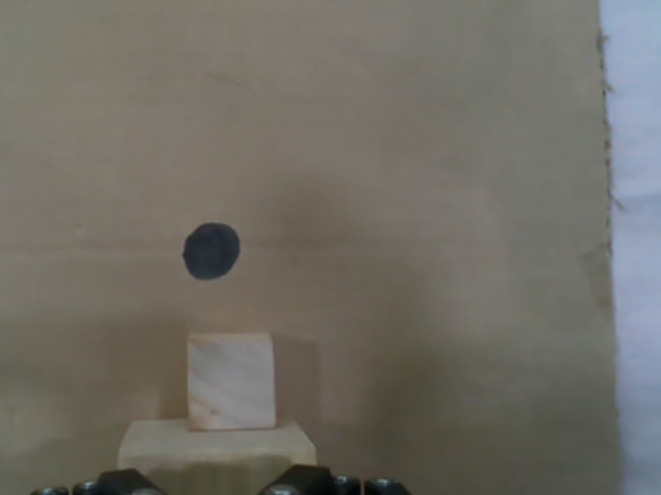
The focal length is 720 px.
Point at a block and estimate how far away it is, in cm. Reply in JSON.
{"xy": [230, 379], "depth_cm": 20.1}
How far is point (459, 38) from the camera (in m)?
0.282
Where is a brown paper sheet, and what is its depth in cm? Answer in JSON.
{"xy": [371, 126], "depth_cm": 28.0}
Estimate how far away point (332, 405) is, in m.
0.277
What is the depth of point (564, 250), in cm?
28.1
